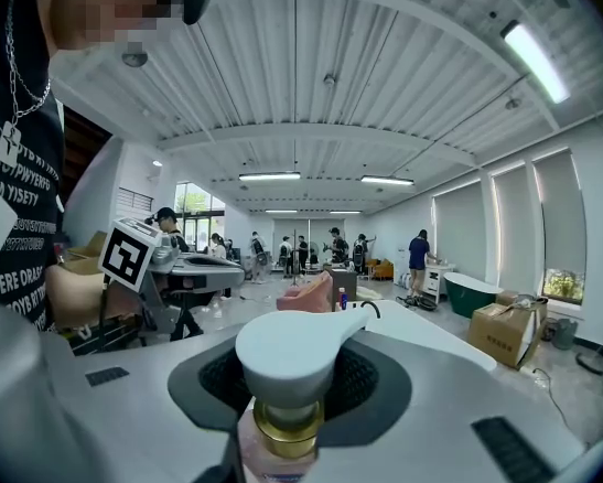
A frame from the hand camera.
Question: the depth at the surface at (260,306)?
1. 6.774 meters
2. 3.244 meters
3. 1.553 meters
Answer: 2

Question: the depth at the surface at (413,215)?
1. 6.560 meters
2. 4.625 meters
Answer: 2

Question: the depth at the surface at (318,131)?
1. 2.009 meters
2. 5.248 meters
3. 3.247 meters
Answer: 1

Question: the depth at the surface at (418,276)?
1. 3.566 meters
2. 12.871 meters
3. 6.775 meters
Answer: 1

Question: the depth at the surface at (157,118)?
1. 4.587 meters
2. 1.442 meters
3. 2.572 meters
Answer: 2

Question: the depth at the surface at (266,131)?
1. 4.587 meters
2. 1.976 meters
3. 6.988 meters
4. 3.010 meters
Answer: 2

